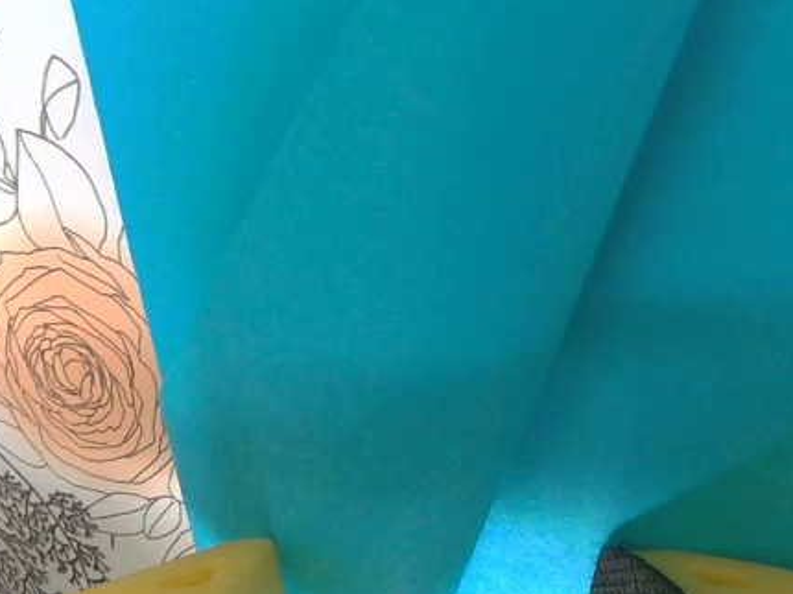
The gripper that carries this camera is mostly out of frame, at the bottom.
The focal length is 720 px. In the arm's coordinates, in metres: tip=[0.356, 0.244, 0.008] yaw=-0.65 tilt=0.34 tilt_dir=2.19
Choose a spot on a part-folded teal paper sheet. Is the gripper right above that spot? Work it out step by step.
Part-folded teal paper sheet: at (559, 205)
Spot straight below the gripper: (460, 567)
Gap right in the image ~ 0.012 m
Gap up in the image ~ 0.049 m
Image right, in the arm's axes = (cos(yaw), sin(yaw)) = (cos(-0.65), sin(-0.65)) = (0.796, -0.605)
Image up, in the arm's axes = (-sin(yaw), cos(yaw)) = (0.605, 0.796)
Move = gap right * image right + gap up * image up = 0.012 * (0.796, -0.605) + 0.049 * (0.605, 0.796) = (0.039, 0.032) m
New position = tip + move = (0.356, 0.244) + (0.039, 0.032) = (0.395, 0.276) m
Distance to move = sqrt(0.039**2 + 0.032**2) = 0.050 m
Lined up (within 0.02 m)? 0.050 >= 0.02, so no
